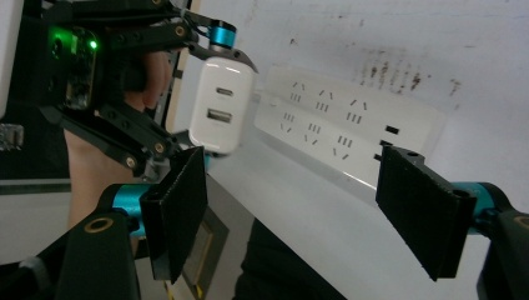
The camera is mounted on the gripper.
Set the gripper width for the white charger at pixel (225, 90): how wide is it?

Approx. 0.029 m.

